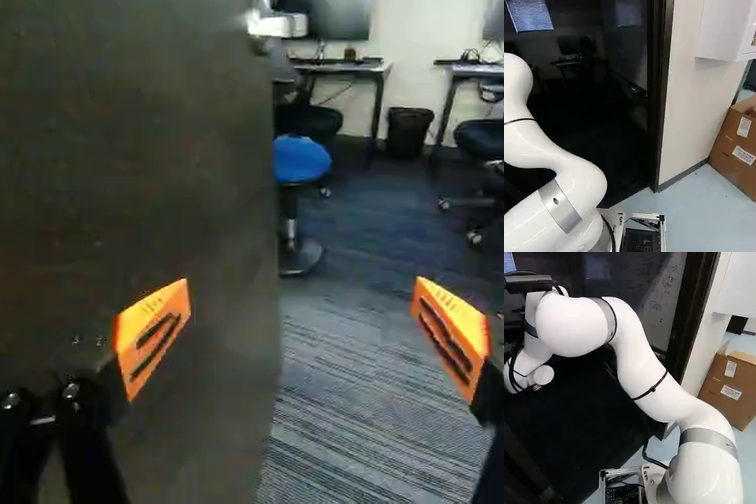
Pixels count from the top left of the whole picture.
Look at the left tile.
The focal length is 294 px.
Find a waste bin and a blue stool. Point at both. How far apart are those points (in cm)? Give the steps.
Waste bin: at (409, 132), depth ≈ 247.4 cm
Blue stool: at (300, 161), depth ≈ 111.4 cm
Offset across the image ≈ 107.3 cm
Depth offset = 247.4 - 111.4 = 136.0 cm
Total distance = √(offset across the image² + depth offset²) = √(107.3² + 136.0²) = 173.2 cm
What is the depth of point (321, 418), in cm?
86.8
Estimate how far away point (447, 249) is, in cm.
154.2
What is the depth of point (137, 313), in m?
0.139
